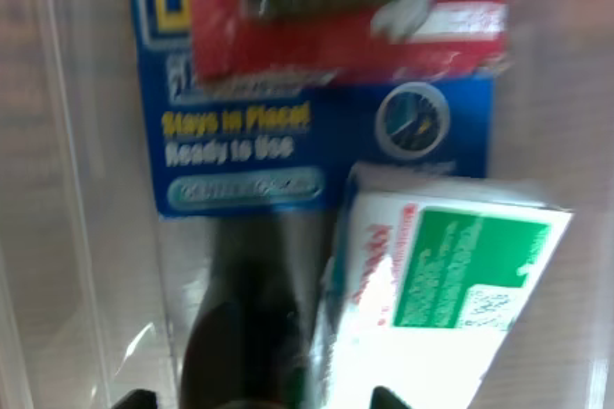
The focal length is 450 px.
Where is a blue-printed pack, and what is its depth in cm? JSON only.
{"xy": [255, 152], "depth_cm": 13.0}
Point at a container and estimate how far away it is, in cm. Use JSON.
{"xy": [91, 270], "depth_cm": 17.1}
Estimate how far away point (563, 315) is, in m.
0.181
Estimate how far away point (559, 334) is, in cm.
18.3
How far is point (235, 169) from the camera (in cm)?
13.1
